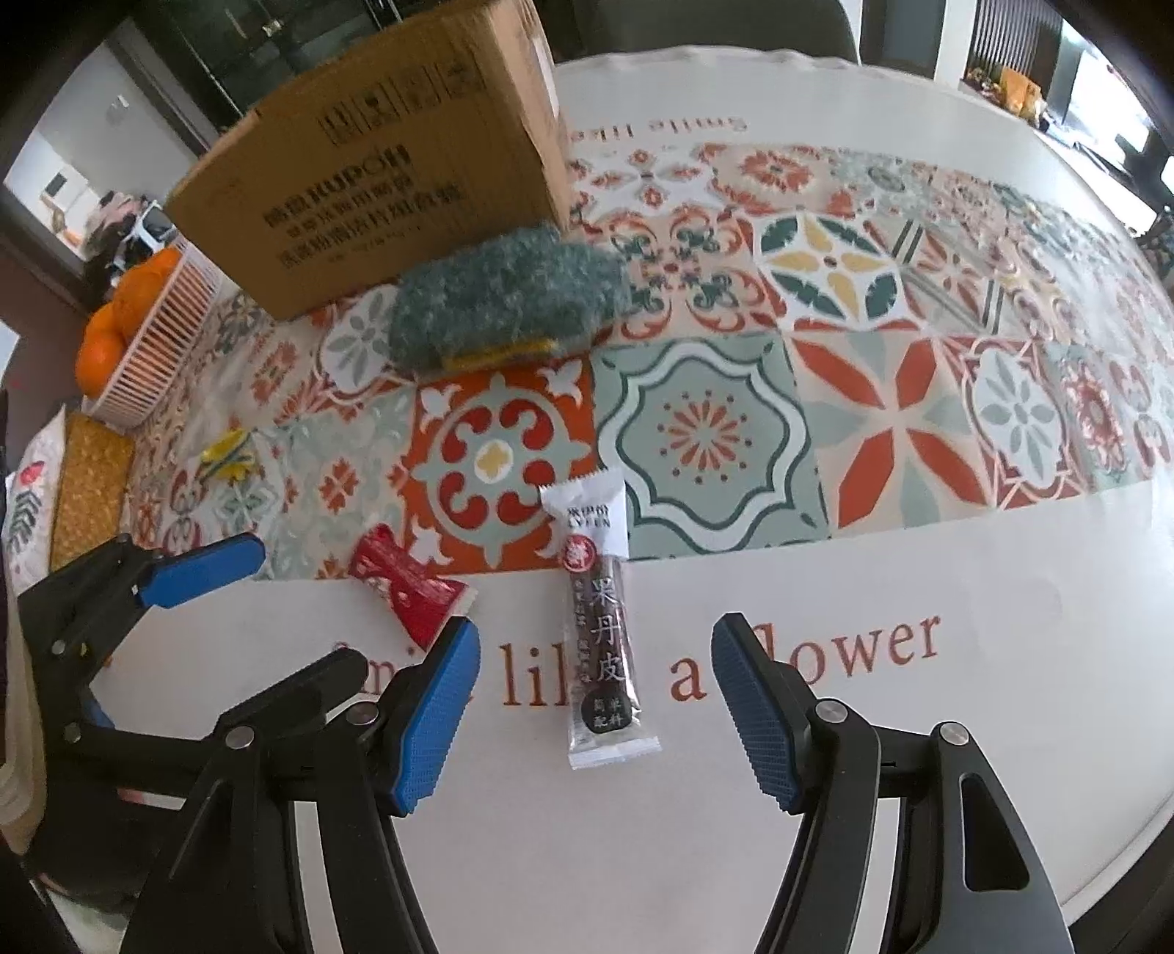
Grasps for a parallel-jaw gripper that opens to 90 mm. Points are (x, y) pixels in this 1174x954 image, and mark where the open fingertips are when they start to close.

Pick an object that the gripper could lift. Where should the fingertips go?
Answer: [[552, 622], [657, 608]]

